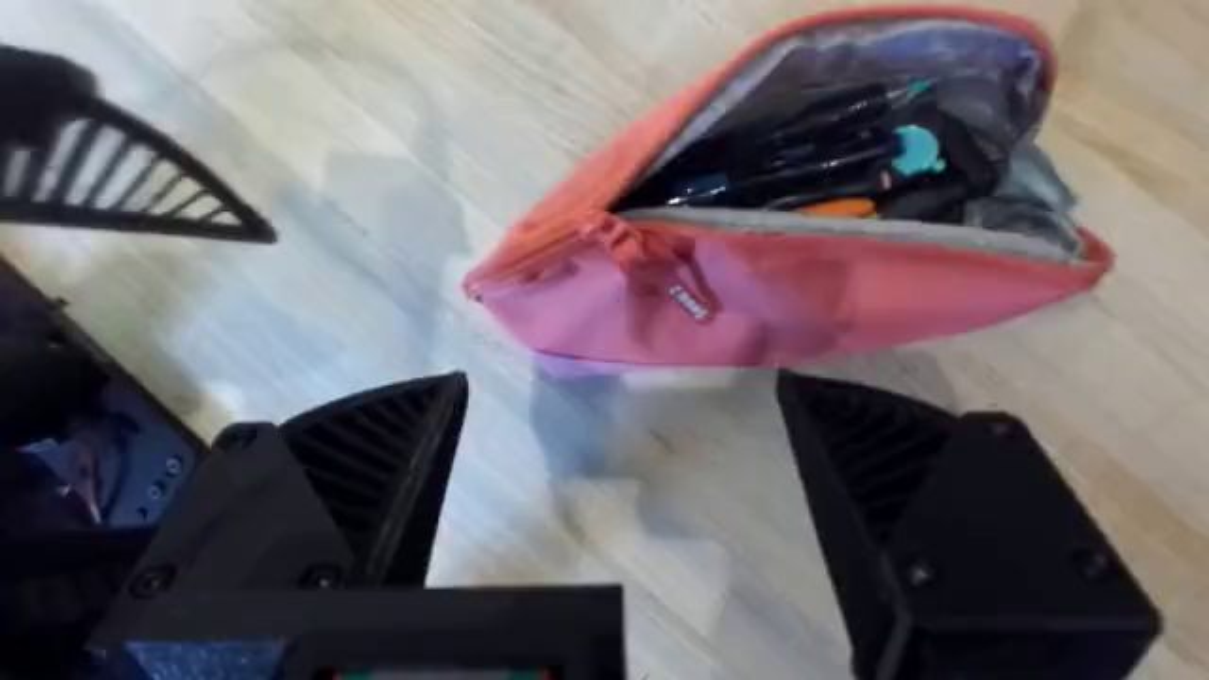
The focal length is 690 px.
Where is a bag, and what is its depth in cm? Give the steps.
Pixel: (686, 284)
Opposite edges: (489, 256), (1031, 145)
Size in pixels = sqrt((1031 - 489)^2 + (256 - 145)^2) = 553 px
Physical size: about 20.0 cm
Distance = focal length * physical size / size in pixels = 690 * 20.0 / 553 = 25.0 cm
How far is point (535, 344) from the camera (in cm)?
29.1
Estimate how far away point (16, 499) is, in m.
0.369
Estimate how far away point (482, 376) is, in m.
0.340
